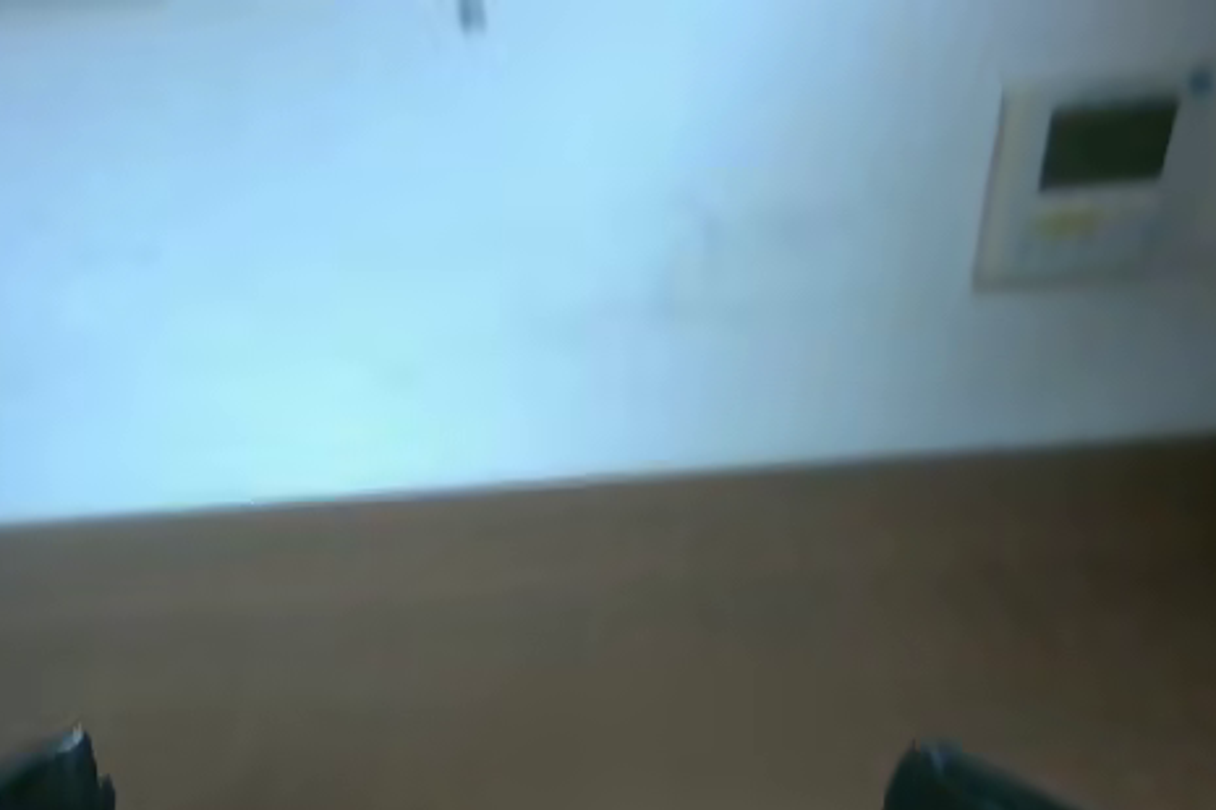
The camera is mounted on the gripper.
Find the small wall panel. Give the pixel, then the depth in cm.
[1091, 163], 56.7cm
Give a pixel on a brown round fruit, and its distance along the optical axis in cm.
I can't see the brown round fruit here.
